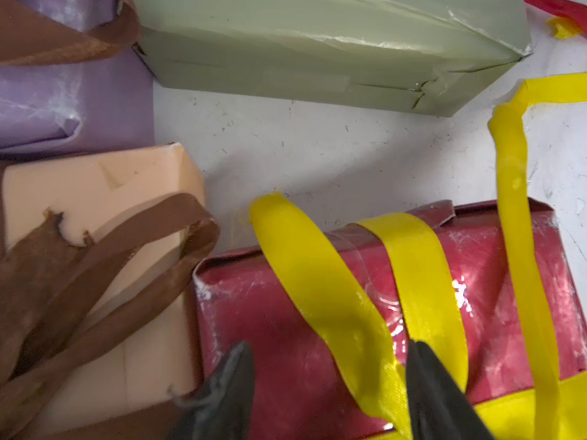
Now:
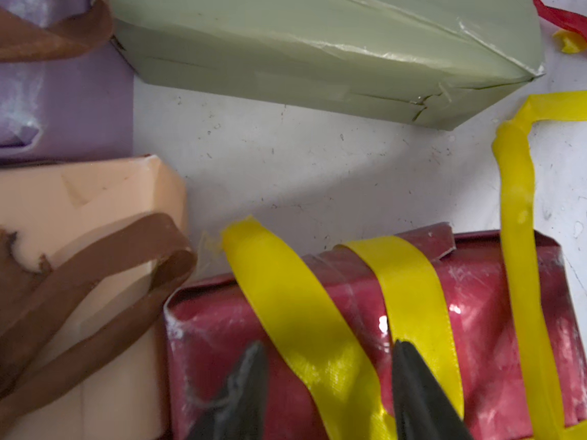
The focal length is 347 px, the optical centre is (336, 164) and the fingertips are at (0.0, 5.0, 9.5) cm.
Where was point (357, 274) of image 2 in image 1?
[365, 242]
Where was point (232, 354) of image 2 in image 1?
[254, 313]
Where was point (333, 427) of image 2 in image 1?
[350, 375]
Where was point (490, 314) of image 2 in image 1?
[490, 273]
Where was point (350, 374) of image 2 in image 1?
[363, 328]
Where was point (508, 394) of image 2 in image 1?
[512, 348]
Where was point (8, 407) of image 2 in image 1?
[64, 360]
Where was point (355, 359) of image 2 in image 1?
[368, 315]
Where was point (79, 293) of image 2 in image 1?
[118, 262]
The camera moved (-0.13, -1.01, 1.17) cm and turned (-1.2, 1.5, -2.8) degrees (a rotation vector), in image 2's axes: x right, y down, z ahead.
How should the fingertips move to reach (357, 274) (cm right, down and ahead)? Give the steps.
Match in image 1: (365, 242)
Lens distortion: small
With the camera's turn undone = (365, 242) rotated by (1.2, -1.5, 2.8) degrees = (352, 235)
Parallax in y = 235 - 274 = -39 px
Pixels from centre = 235 - 164 = 71 px
Depth = (focal length × move down - pixels from centre × move ahead) / parallax = (347 × (-1.01) - 71 × 1.17) / (-39) = (-350.47 - 83.07) / (-39) = -433.54 / (-39) = 11.1 cm
Right of the camera ≈ 0.7 cm
Down from the camera ≈ 3.3 cm
From the fingertips = (right, down, depth) - fingertips = (0.7, 3.3, 11.1) - (0.0, 5.0, 9.5) = (0.7, -1.7, 1.6) cm
Would the fingertips close on that exact spot? no
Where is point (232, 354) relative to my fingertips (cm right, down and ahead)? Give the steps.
Match in image 1: (254, 313)
Lens distortion: small
With the camera's turn undone = (254, 313) rotated by (1.2, -1.5, 2.8) degrees = (238, 301)
Parallax in y = 301 - 354 = -53 px
Pixels from centre = 301 - 164 = 137 px
Depth = (focal length × move down - pixels from centre × move ahead) / parallax = (347 × (-1.01) - 137 × 1.17) / (-53) = (-350.47 - 160.29) / (-53) = -510.76 / (-53) = 9.6 cm
Right of the camera ≈ -2.9 cm
Down from the camera ≈ 4.9 cm
From the fingertips = (right, down, depth) - fingertips = (-2.9, 4.9, 9.6) - (0.0, 5.0, 9.5) = (-2.9, -0.1, 0.1) cm
Would the fingertips close on that exact spot? maybe
